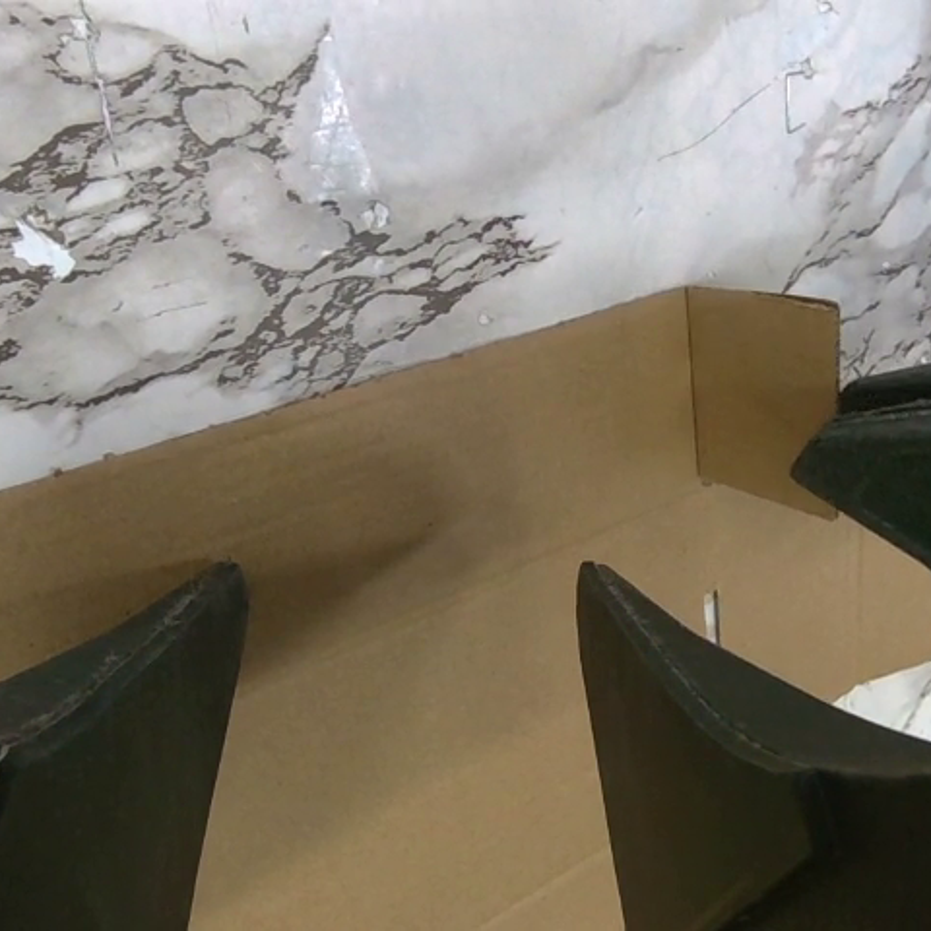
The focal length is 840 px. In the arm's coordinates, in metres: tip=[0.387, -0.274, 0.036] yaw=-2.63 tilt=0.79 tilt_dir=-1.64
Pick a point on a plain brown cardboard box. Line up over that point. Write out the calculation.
Plain brown cardboard box: pixel (408, 503)
Where the gripper would land: (364, 552)
Error right in the image: about 0.010 m
Error up in the image: about 0.009 m
Image right, in the arm's axes = (cos(yaw), sin(yaw)) = (cos(-2.63), sin(-2.63)) = (-0.872, -0.490)
Image up, in the arm's axes = (-sin(yaw), cos(yaw)) = (0.490, -0.872)
Move = error right * image right + error up * image up = 0.010 * (-0.872, -0.490) + 0.009 * (0.490, -0.872) = (-0.004, -0.013) m
Goal = tip + move = (0.387, -0.274) + (-0.004, -0.013) = (0.383, -0.287) m
Length of the move = sqrt((-0.004)^2 + (-0.013)^2) = 0.014 m
Lined up before moving (within 0.02 m)? 0.014 < 0.02, so yes
